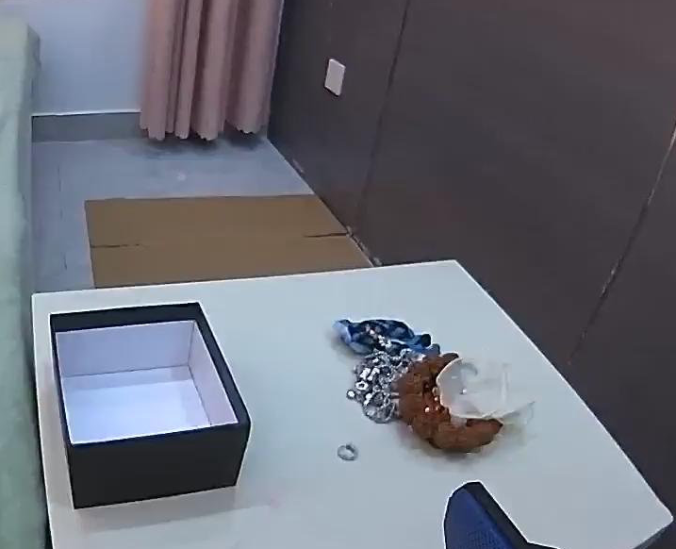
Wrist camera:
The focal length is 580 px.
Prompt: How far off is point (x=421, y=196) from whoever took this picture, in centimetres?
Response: Roughly 130.6 centimeters.

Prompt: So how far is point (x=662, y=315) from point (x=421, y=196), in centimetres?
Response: Roughly 65.1 centimeters.

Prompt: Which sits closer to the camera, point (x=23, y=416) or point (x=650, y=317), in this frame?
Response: Point (x=23, y=416).

